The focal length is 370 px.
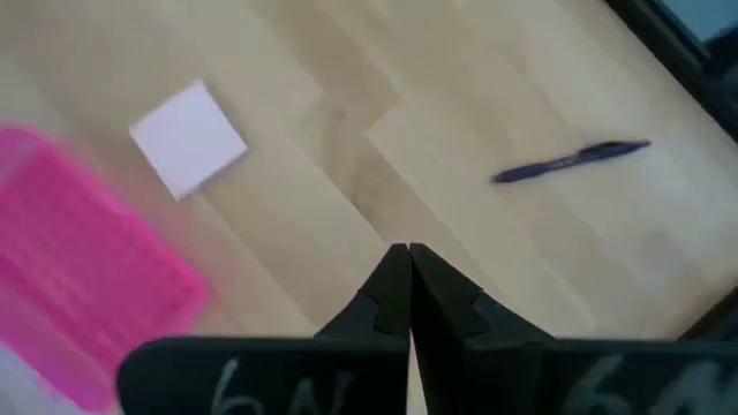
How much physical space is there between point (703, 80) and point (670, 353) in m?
0.407

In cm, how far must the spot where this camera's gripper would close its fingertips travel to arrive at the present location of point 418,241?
21.6

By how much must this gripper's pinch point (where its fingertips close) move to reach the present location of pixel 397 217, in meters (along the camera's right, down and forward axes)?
(0.017, -0.010, 0.213)

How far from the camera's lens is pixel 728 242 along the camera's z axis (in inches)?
12.89

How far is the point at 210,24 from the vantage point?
0.328m

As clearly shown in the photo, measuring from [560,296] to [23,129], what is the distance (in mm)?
486

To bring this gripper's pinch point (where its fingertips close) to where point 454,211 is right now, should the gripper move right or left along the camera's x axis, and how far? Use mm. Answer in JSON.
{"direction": "right", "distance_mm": 67}

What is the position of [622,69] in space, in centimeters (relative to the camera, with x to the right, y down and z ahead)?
(23.1, -12.4, 33.2)

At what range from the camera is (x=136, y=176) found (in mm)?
320

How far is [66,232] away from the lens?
31.4cm

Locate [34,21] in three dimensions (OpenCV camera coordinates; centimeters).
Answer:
(-29.2, -16.3, 32.6)

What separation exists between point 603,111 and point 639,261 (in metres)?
0.136

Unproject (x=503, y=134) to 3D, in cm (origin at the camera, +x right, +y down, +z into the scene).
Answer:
(12.1, -6.4, 32.8)

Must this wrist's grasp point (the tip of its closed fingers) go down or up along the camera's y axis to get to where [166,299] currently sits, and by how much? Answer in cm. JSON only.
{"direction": "down", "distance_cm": 5.9}

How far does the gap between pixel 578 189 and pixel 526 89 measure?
0.100m

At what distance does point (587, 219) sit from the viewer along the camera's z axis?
0.326m

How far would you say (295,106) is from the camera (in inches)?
12.82

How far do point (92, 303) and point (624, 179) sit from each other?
47.2 cm

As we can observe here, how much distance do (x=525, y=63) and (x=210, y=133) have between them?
28.3cm

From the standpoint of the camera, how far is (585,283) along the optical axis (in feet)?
1.061

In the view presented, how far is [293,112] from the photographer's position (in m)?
0.325

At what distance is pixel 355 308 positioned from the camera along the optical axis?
0.231 ft
